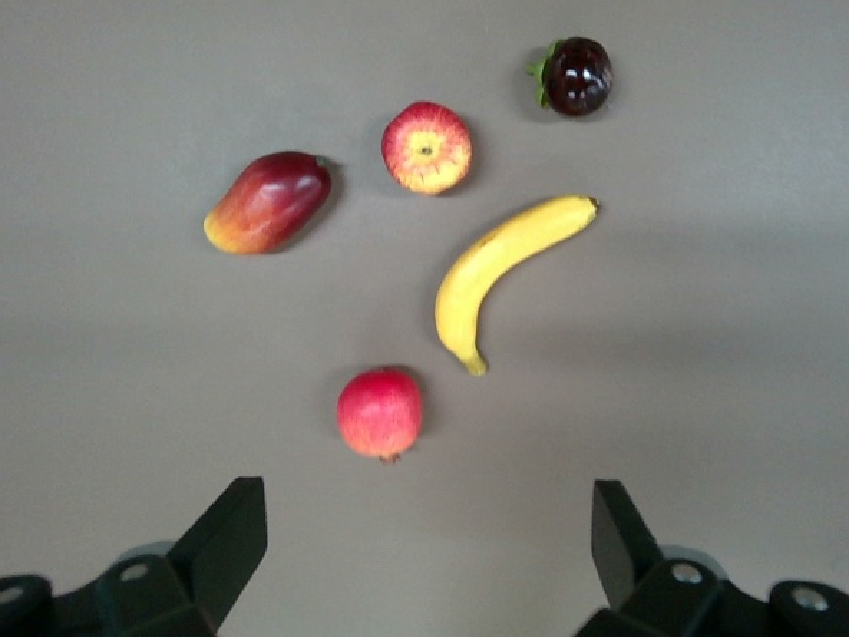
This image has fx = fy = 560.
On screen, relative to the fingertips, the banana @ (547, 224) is higher.
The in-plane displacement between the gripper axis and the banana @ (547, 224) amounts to 8 cm right and 10 cm up.
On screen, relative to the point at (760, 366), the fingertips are lower.
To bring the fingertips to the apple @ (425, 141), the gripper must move 2 cm left, 16 cm up and 29 cm forward.
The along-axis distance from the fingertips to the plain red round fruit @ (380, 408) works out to 31 cm.
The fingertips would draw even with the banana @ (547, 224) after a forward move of 32 cm.
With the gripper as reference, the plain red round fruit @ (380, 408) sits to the left.
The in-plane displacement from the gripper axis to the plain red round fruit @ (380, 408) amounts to 6 cm left and 6 cm down.
